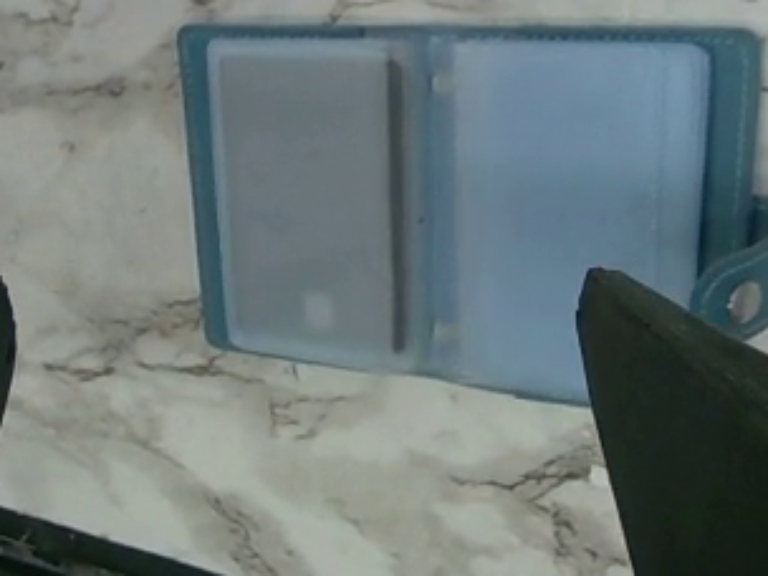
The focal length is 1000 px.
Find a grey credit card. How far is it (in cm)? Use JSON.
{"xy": [309, 198], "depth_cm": 28.3}
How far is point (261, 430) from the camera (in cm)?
32.6
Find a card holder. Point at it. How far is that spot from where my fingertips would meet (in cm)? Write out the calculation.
Where the fingertips would meet: pixel (291, 298), depth ≈ 14.9 cm
Card holder: pixel (468, 208), depth ≈ 26.6 cm
Ahead = object depth − fingertip depth = 26.6 − 14.9 = 11.7 cm
Right of the fingertips ≈ 4.2 cm
Down from the fingertips ≈ -0.9 cm
Total distance = √(ahead² + right² + down²) = √(11.7² + 4.2² + (-0.9)²) = 12.5 cm
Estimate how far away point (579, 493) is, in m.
0.287
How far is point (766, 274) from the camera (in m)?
0.220
